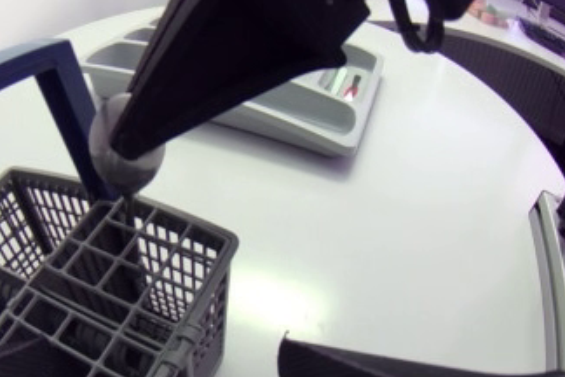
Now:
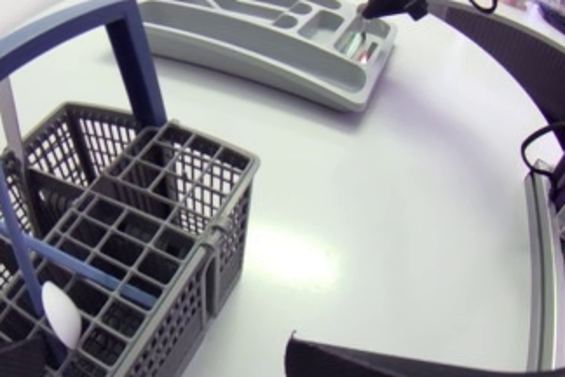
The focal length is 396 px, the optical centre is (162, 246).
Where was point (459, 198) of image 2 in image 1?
[462, 242]
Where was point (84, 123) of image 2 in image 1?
[33, 192]
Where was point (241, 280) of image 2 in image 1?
[223, 362]
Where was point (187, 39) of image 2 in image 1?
hidden
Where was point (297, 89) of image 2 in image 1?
[279, 134]
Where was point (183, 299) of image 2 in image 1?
out of view
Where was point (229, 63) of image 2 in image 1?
hidden
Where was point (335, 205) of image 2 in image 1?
[328, 265]
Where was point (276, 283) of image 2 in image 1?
[263, 365]
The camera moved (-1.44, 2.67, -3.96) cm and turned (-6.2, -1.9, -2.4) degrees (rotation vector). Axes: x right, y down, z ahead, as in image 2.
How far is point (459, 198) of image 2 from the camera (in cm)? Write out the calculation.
Match in image 1: (462, 242)
Lens distortion: too large to triangulate
Estimated depth ~ 32.2 cm
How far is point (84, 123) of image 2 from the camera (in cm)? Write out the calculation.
Match in image 1: (33, 192)
Lens distortion: too large to triangulate
Estimated depth ~ 27.3 cm
